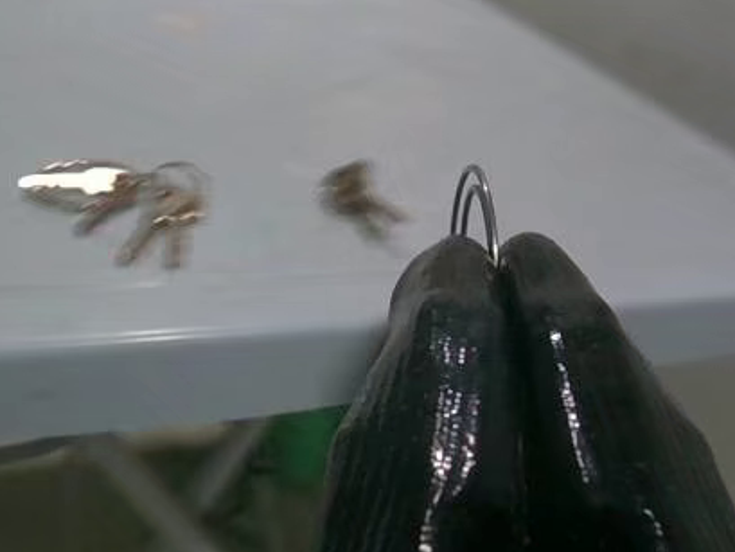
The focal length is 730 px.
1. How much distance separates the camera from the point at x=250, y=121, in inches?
The depth is 16.4 in.
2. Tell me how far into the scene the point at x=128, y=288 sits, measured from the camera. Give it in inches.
That's 10.6 in.
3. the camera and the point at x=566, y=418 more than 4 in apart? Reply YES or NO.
NO.
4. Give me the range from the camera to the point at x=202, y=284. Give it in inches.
That's 10.9 in.
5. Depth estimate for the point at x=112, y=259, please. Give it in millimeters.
Close to 282 mm.
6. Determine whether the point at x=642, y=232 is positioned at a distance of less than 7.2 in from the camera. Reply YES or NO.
NO.
